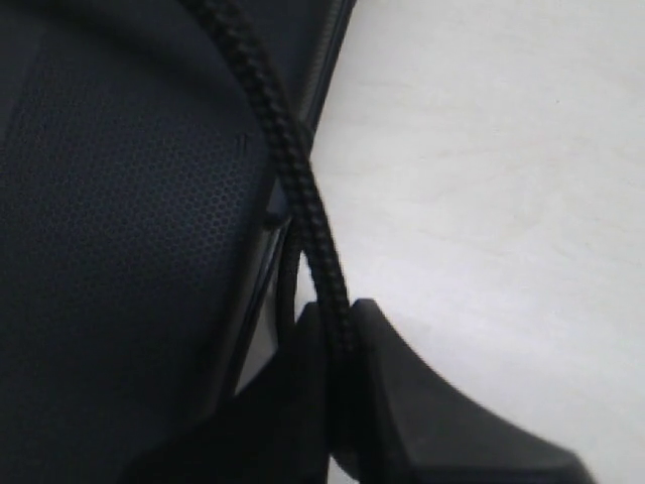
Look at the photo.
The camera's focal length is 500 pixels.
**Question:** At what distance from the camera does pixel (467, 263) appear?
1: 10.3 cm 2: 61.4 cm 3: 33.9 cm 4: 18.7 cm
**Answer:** 4

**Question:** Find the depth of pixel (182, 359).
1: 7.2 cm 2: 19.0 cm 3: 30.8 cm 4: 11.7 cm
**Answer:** 4

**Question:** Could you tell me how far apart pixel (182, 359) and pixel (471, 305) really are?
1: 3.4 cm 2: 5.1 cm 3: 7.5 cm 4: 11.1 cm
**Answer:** 4

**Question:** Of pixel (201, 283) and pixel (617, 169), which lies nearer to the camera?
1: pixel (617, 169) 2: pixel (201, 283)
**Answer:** 2

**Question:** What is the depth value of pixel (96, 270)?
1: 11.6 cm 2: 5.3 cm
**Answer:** 1

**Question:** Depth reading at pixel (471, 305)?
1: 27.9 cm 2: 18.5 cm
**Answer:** 2

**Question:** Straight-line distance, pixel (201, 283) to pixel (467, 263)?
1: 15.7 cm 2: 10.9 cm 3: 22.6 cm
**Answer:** 2

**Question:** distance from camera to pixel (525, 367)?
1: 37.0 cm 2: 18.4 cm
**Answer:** 2

